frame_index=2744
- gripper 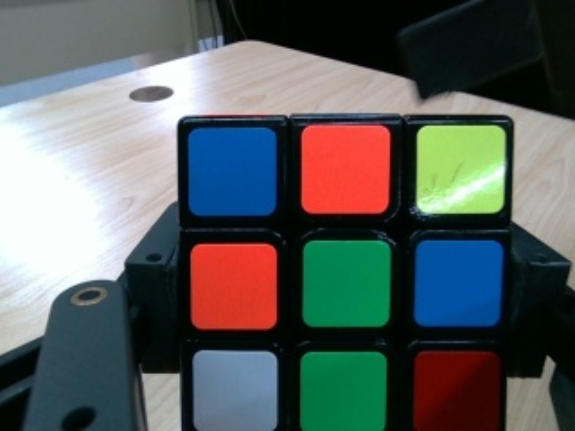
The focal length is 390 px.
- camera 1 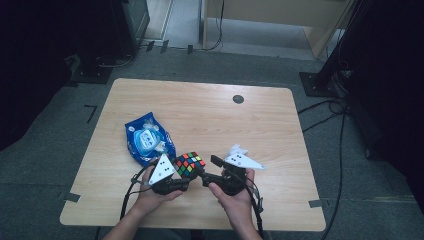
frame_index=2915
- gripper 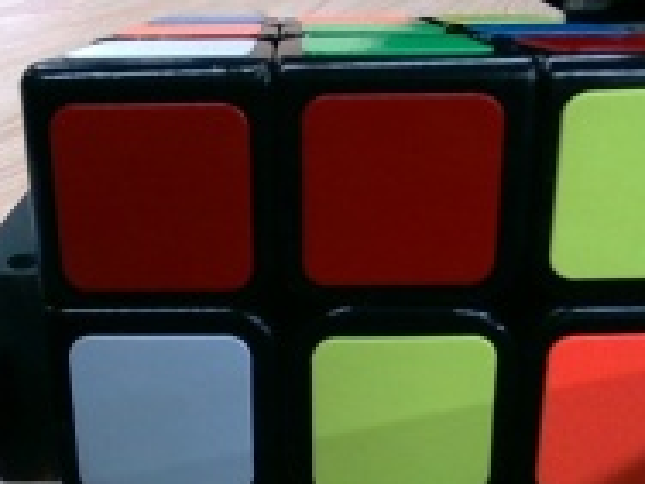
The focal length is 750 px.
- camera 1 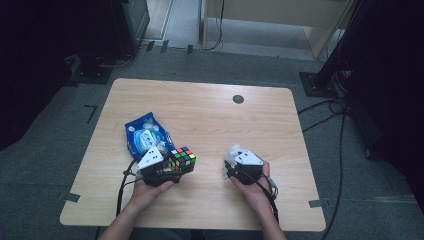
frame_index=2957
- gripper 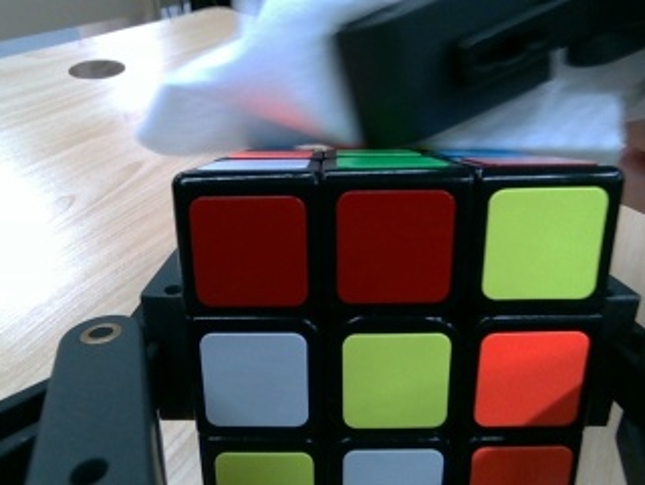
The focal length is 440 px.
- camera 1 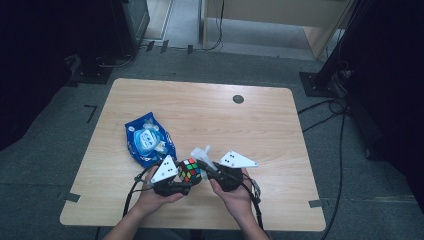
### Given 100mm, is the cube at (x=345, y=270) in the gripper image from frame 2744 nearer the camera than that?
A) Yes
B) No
A)

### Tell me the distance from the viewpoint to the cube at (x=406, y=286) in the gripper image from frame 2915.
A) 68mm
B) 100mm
A)

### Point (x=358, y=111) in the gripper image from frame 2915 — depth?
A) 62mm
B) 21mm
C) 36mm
A)

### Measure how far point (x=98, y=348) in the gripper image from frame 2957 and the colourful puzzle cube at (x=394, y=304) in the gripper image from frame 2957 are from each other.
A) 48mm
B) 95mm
A)

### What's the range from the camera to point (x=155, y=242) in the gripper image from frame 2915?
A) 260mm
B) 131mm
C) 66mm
C)

